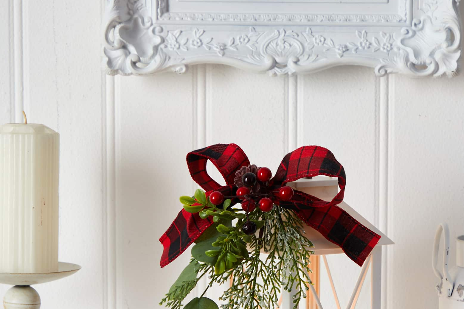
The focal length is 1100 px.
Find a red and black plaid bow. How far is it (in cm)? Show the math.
Location: (298, 203)
Edges: (182, 210), (379, 235)
Span in the image = sqrt((379 - 182)^2 + (235 - 210)^2) = 199 px
Real span ≈ 20.0 cm
Depth = focal length * real span / span in the image = 1100 * 20.0 / 199 = 110.6 cm
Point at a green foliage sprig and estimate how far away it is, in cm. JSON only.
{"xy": [243, 292], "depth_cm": 107.0}
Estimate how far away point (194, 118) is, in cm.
127.5
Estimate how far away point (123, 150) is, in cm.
127.8
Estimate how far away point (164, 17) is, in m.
1.24
